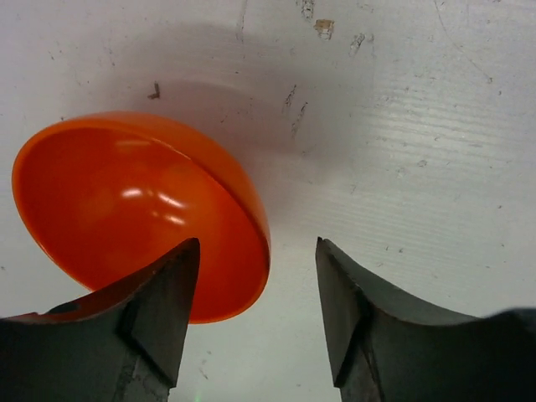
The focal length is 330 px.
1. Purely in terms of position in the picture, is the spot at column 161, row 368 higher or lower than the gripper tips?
The spot at column 161, row 368 is lower in the picture.
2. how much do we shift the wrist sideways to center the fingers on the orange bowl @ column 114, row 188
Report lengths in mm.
The side offset from the fingertips to the orange bowl works out to 73mm left.
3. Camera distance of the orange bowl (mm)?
In this image, the depth of the orange bowl is roughly 166mm.
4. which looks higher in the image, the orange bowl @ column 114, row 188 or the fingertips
The orange bowl @ column 114, row 188 is higher in the image.
